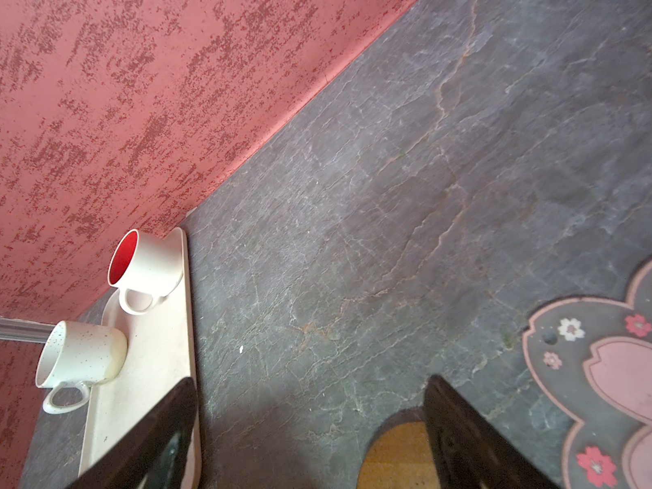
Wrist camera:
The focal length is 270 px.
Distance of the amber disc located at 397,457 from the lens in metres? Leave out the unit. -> 0.19
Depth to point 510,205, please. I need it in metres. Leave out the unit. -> 0.22
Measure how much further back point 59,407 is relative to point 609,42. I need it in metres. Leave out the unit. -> 0.15
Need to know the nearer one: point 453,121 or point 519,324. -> point 519,324
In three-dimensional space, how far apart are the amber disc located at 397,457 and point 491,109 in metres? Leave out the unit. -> 0.27
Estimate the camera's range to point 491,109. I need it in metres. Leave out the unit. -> 0.25
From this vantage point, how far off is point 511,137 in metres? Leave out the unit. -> 0.23
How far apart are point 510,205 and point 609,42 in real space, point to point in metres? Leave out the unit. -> 0.14
